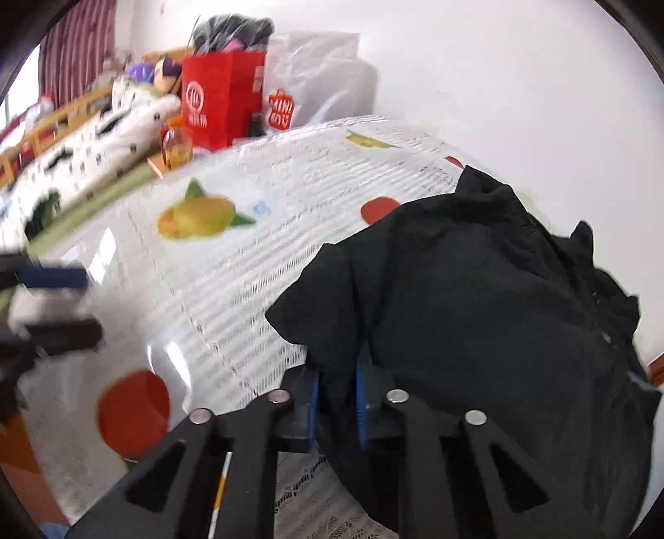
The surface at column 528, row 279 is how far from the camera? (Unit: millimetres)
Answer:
Approximately 170 mm.
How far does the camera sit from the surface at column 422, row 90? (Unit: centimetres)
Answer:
37.3 cm or so.
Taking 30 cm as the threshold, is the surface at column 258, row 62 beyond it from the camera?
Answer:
yes
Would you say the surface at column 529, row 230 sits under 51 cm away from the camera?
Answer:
yes
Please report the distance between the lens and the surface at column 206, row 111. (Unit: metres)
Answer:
The depth is 0.420 m.
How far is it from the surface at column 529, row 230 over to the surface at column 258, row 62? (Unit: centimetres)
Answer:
Roughly 57.6 cm.
